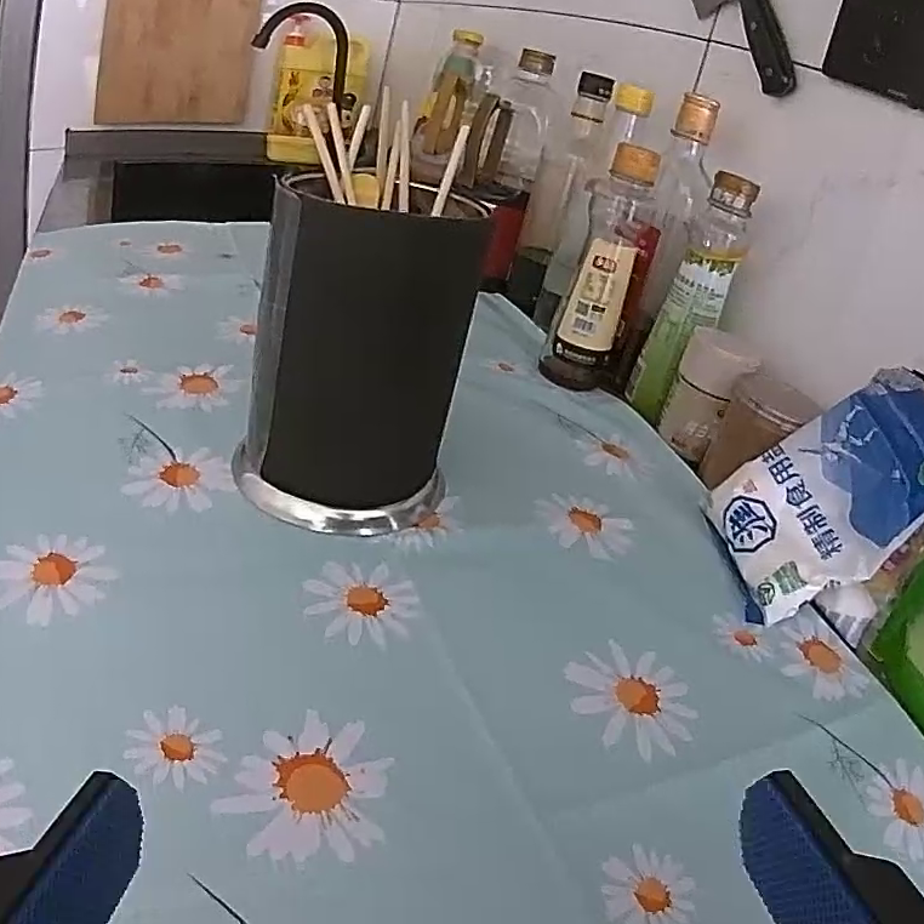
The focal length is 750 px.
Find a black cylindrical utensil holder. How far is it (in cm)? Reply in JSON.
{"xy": [364, 344], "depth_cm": 32.4}
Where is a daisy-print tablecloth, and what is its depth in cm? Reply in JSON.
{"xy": [443, 707], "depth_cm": 30.8}
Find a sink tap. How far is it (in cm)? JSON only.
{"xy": [342, 46], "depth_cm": 91.1}
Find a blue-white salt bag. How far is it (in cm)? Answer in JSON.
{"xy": [832, 514], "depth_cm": 40.6}
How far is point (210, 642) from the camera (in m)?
0.31
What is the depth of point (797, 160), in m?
0.45
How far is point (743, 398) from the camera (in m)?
0.45
